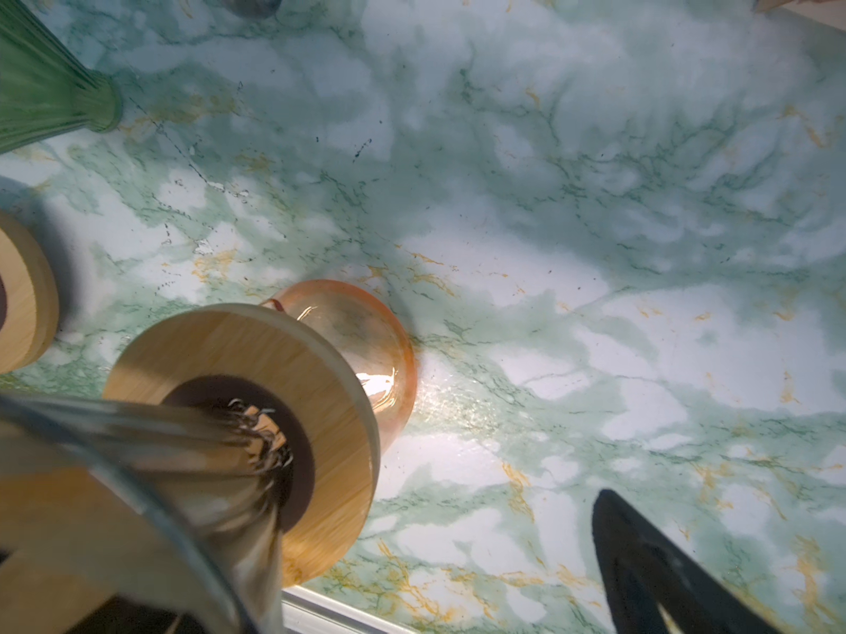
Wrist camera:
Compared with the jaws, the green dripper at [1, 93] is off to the left.
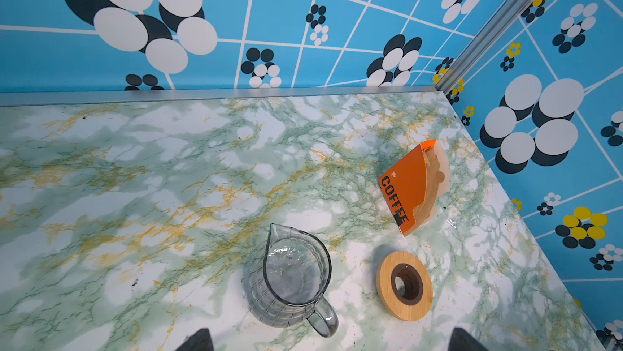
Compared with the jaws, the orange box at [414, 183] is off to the right.
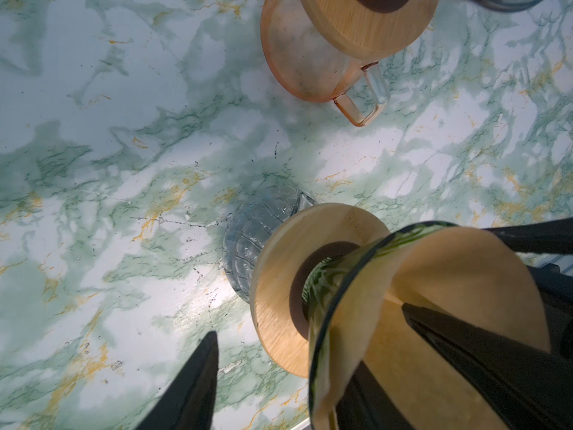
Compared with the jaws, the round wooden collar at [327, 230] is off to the right.
